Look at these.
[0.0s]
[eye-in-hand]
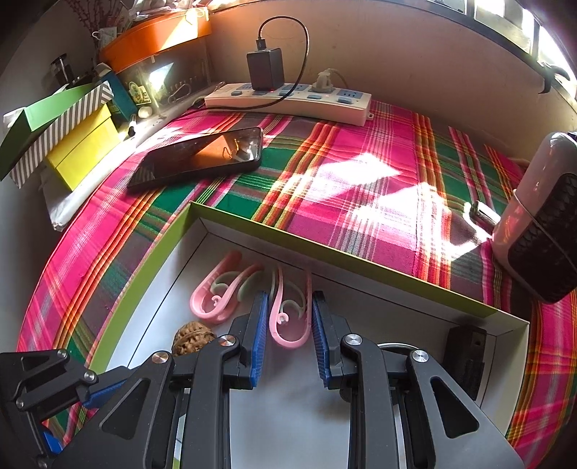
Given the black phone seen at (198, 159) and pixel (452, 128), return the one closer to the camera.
the black phone seen at (198, 159)

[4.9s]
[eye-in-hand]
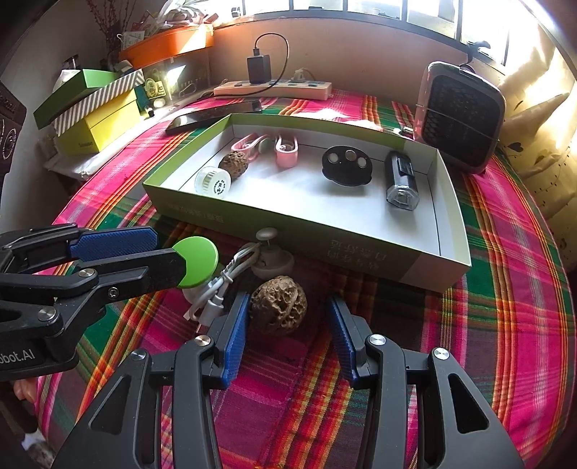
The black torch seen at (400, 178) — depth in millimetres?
165 millimetres

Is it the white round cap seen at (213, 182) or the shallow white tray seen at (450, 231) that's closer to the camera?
the shallow white tray

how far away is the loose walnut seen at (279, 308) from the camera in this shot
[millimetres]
104 millimetres

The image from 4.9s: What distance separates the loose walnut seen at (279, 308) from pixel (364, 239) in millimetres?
56 millimetres

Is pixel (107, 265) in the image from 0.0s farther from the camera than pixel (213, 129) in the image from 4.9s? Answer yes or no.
no

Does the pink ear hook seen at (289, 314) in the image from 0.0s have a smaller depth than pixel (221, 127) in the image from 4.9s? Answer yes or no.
yes

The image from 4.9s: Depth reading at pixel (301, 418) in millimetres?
87 millimetres

